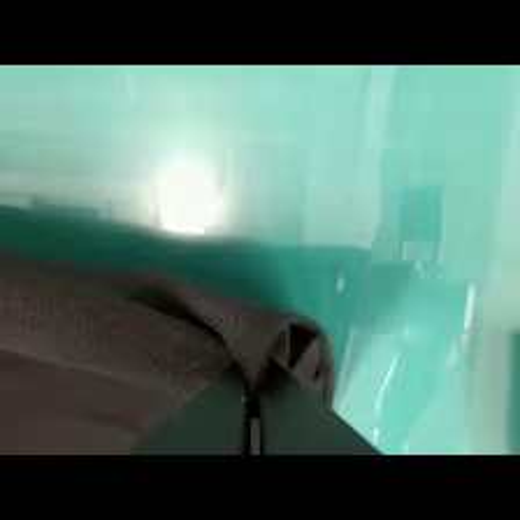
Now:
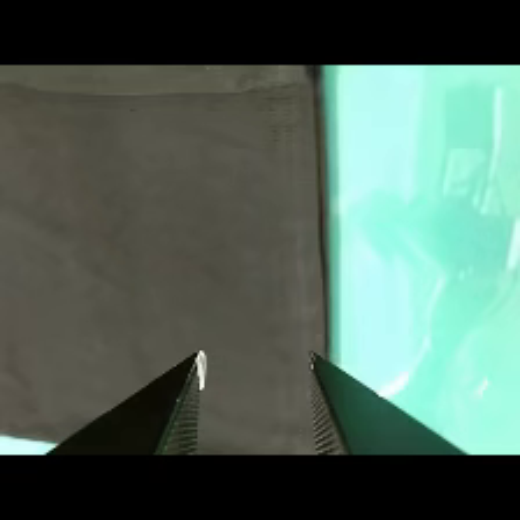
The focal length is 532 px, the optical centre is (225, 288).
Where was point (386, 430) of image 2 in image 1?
on the gripper
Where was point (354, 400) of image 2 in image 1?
on the gripper
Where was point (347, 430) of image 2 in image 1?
on the gripper
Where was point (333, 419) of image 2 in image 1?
on the gripper
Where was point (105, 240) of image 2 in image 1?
out of view
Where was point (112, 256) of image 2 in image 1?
out of view
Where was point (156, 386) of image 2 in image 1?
on the gripper
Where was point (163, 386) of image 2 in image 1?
on the gripper
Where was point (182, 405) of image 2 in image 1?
on the gripper
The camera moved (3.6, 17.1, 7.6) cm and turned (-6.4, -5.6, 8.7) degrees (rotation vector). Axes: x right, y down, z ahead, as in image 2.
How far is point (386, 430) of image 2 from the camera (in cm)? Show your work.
Same point in image 1: it moves with the camera, so can't triangulate
Depth ≈ 11.2 cm
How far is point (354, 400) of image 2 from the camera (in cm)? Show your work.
Same point in image 1: it moves with the camera, so can't triangulate
Depth ≈ 12.9 cm
